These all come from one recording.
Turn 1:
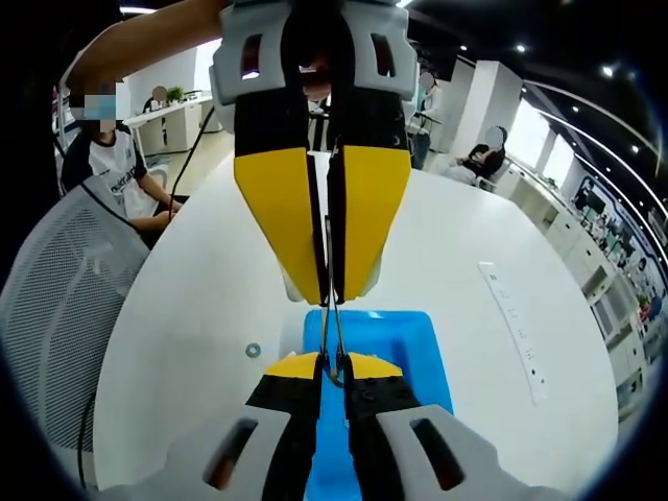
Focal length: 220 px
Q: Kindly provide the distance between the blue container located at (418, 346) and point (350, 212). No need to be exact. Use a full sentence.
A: The straight-line distance between the blue container located at (418, 346) and point (350, 212) is 19 cm.
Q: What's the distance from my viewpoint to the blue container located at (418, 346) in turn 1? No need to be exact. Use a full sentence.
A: The blue container located at (418, 346) in turn 1 appears at a camera distance of 20 cm.
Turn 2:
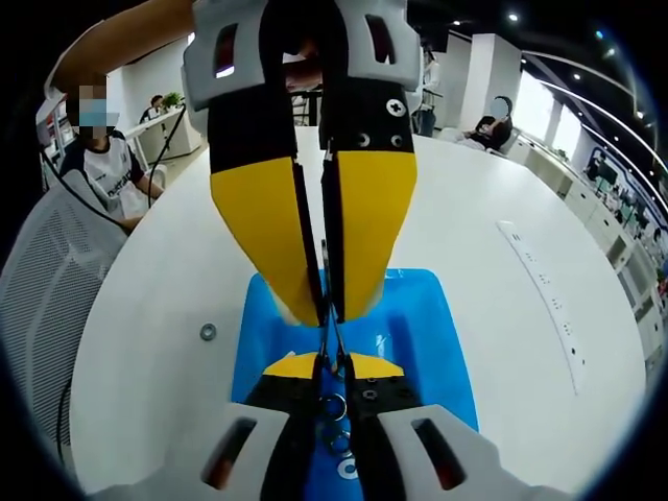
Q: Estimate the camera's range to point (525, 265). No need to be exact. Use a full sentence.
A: Point (525, 265) is at a depth of 22 cm.
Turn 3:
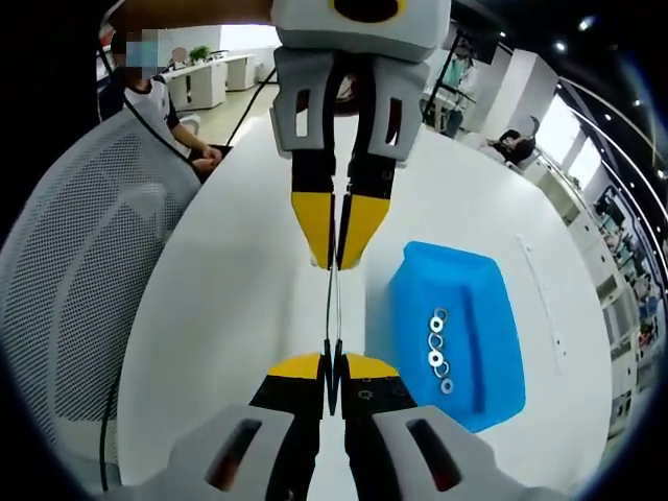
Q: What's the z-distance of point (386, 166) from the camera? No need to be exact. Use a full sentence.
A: In camera coordinates, point (386, 166) has a depth of 10 cm.
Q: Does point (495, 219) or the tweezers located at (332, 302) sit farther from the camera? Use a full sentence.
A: Of point (495, 219) and the tweezers located at (332, 302), the more distant from the viewpoint is point (495, 219).
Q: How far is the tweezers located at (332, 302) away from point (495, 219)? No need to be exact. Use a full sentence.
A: The distance from the tweezers located at (332, 302) to point (495, 219) is 37 cm.
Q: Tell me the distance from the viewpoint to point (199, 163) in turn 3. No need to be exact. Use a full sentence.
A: Point (199, 163) in turn 3 has a depth from the camera of 56 cm.
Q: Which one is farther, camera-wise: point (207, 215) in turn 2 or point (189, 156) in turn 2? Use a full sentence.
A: Between point (189, 156) in turn 2 and point (207, 215) in turn 2, the one that lies farther from the camera is point (189, 156) in turn 2.
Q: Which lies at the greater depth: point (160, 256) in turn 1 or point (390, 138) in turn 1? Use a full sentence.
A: In terms of distance to the camera, between point (160, 256) in turn 1 and point (390, 138) in turn 1 the larger belongs to point (160, 256) in turn 1.
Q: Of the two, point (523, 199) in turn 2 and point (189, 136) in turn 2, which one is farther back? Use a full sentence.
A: Between point (523, 199) in turn 2 and point (189, 136) in turn 2, the greater distance from the camera belongs to point (189, 136) in turn 2.
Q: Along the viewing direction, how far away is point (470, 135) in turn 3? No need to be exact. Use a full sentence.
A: The distance between the lens and point (470, 135) in turn 3 is 159 cm.
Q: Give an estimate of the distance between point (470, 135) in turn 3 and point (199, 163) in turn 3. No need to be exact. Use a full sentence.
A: distance from point (470, 135) in turn 3 to point (199, 163) in turn 3 is roughly 216 cm
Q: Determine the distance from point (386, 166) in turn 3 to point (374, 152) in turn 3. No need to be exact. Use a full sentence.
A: A string stretched from point (386, 166) in turn 3 to point (374, 152) in turn 3 would measure 1 cm.
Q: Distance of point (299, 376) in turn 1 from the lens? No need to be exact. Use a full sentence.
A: Along the camera's viewing axis, point (299, 376) in turn 1 is 8 cm out.
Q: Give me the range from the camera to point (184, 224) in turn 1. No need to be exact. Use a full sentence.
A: Seen from the camera, point (184, 224) in turn 1 lies at a depth of 31 cm.
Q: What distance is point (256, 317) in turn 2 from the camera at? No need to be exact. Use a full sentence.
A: The scene depth at point (256, 317) in turn 2 is 12 cm.
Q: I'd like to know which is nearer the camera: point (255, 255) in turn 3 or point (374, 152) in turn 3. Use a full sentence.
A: Checking point (255, 255) in turn 3 against point (374, 152) in turn 3, the one with less depth is point (374, 152) in turn 3.
